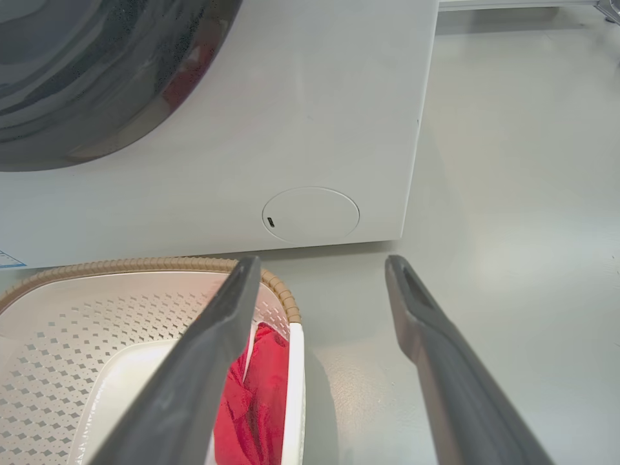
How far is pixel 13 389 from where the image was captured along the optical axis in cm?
30.5

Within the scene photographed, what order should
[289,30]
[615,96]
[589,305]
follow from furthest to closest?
[615,96], [589,305], [289,30]

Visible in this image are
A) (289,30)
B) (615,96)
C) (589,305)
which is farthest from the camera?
(615,96)

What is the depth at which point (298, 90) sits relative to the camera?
0.876 feet

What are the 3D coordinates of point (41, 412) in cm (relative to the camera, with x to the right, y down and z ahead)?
(-27.6, 18.4, 32.1)

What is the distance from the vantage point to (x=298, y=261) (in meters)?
0.47

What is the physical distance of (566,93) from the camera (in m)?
0.62

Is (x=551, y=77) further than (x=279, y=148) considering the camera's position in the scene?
Yes

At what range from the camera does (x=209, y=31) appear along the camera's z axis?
209mm

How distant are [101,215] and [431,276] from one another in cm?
41.1

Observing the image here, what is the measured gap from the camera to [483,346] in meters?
0.34

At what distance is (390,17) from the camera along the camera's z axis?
0.23 m

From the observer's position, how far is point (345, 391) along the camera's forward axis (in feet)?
1.11

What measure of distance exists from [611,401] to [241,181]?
0.45 meters

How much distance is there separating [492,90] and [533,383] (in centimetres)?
59.7

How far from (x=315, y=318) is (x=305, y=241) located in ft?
0.34

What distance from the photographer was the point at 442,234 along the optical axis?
453mm

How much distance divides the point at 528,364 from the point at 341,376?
0.21 metres

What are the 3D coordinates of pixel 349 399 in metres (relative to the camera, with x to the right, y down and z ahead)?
(0.043, 0.183, 0.333)

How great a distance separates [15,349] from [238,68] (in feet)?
1.12

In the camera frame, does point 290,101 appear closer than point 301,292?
Yes

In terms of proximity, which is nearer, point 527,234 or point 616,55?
point 527,234

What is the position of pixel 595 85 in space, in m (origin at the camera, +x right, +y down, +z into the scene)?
(0.587, -0.306, 0.618)
